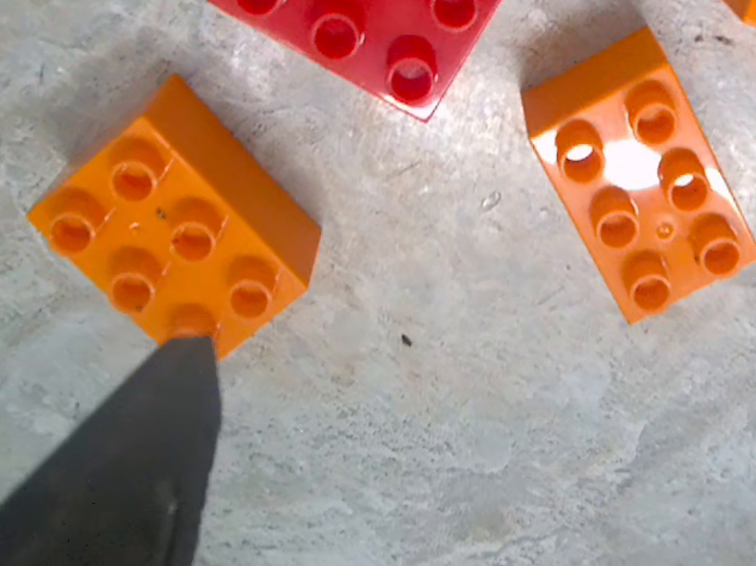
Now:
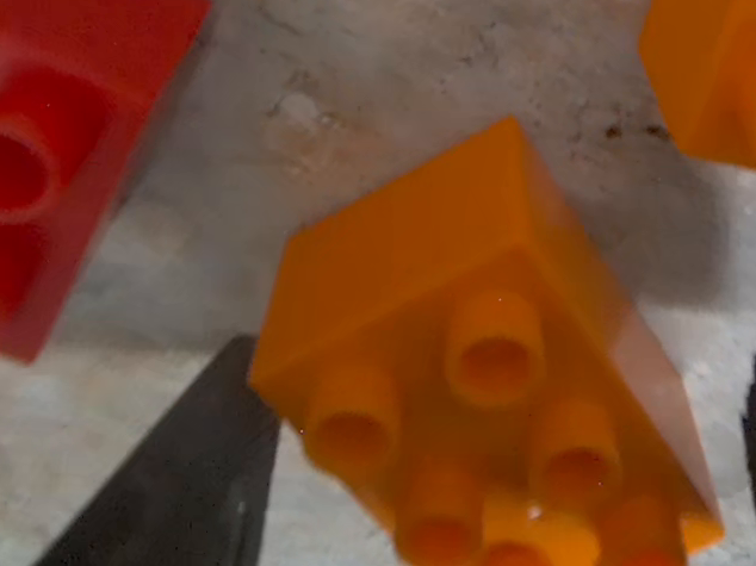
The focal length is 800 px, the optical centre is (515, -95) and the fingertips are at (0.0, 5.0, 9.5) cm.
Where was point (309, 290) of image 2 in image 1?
[548, 105]
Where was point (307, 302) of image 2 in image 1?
[549, 108]
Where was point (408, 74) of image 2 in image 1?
[595, 0]
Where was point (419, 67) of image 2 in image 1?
out of view
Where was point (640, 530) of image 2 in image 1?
[719, 234]
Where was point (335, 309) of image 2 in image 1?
[568, 106]
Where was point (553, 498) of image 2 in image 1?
[678, 202]
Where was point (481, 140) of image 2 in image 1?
[631, 37]
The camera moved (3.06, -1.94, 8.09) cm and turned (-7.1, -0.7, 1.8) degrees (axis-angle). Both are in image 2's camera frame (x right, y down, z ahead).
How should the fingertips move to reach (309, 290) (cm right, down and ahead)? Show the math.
Match in image 1: (548, 105)
Lens distortion: small
With the camera's turn undone = (548, 105) rotated by (7.1, 0.7, -1.8) degrees = (562, 1)
Shift in y = 1 − 290 = -289 px
Pixels from centre = 1 − (-95) = 96 px
Depth = (focal length × move down − pixels from centre × move ahead) ÷ shift = (800 × (-1.94) − 96 × 8.09) ÷ (-289) = (-1552 − 776.64) ÷ (-289) = -2328.64 ÷ (-289) = 8.1 cm
Right of the camera ≈ -2.1 cm
Down from the camera ≈ 3.6 cm
Offset = (right, down, depth) − fingertips = (-2.1, 3.6, 8.1) − (0.0, 5.0, 9.5) = (-2.1, -1.4, -1.4) cm
Would closing now pinch that exact spot? no
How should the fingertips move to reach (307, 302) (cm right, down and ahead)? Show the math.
Match in image 1: (549, 108)
Lens distortion: small
With the camera's turn undone = (549, 108) rotated by (7.1, 0.7, -1.8) degrees = (563, 4)
Shift in y = 4 − 302 = -298 px
Pixels from centre = 4 − (-95) = 99 px
Depth = (focal length × move down − pixels from centre × move ahead) ÷ shift = (800 × (-1.94) − 99 × 8.09) ÷ (-298) = (-1552 − 800.91) ÷ (-298) = -2352.91 ÷ (-298) = 7.9 cm
Right of the camera ≈ -2.0 cm
Down from the camera ≈ 3.7 cm
Offset = (right, down, depth) − fingertips = (-2.0, 3.7, 7.9) − (0.0, 5.0, 9.5) = (-2.0, -1.3, -1.6) cm
Would closing now pinch that exact spot? no
